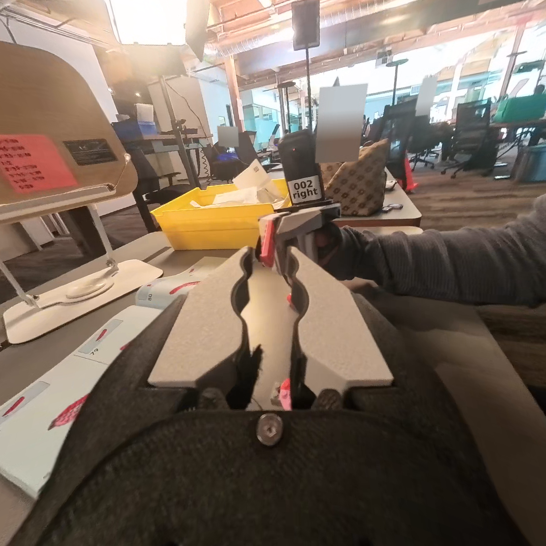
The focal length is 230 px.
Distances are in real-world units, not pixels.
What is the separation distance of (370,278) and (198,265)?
0.33m

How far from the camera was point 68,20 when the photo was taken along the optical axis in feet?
10.60

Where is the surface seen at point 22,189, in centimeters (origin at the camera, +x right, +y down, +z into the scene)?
(-35.7, -11.9, 32.6)

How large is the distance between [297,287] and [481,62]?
25.277ft

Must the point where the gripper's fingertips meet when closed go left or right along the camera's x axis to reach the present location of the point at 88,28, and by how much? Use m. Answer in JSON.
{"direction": "left", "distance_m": 3.113}

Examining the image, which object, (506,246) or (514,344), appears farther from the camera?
(514,344)

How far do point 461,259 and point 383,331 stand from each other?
10.52 inches

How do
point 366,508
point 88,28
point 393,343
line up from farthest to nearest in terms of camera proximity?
point 88,28 > point 393,343 > point 366,508

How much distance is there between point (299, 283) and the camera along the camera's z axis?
0.339 feet

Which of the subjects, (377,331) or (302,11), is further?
(302,11)

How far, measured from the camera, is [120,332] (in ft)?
0.98

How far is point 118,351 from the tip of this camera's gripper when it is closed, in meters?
0.24

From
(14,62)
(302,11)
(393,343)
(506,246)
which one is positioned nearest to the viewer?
(393,343)

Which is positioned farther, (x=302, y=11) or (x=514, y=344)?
(x=302, y=11)

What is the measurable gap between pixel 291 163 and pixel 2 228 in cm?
429.1

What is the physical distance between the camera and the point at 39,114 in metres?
0.35

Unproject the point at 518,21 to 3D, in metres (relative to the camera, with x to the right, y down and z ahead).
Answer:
(4.637, -4.750, 4.321)

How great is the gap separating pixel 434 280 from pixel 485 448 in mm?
173

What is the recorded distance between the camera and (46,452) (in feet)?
0.60

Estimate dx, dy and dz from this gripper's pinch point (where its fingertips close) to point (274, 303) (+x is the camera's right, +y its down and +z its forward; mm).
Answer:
(2, 58, 171)

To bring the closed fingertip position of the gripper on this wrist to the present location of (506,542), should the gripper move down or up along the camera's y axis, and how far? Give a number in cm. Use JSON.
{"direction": "down", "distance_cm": 6.1}

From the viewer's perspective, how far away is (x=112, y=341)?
28.8 centimetres

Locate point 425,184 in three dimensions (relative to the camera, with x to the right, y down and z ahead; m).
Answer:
(2.375, -1.381, 3.559)

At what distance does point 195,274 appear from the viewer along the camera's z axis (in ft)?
1.42

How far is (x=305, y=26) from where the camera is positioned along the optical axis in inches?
81.80

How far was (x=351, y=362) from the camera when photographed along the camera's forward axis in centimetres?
6.9

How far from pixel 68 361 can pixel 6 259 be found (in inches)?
160.58
